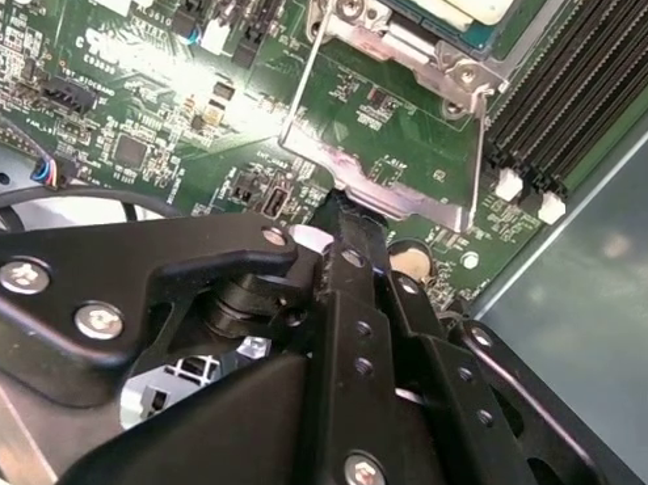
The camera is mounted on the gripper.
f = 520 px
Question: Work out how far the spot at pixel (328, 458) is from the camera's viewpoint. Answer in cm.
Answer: 6.2

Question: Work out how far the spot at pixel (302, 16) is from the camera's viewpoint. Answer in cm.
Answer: 17.5

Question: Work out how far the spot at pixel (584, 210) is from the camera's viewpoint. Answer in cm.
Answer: 20.5

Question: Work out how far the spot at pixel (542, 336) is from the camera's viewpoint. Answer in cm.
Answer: 19.7

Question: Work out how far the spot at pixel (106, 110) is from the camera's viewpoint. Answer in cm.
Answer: 19.3

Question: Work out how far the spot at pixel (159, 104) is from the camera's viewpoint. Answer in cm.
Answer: 19.2

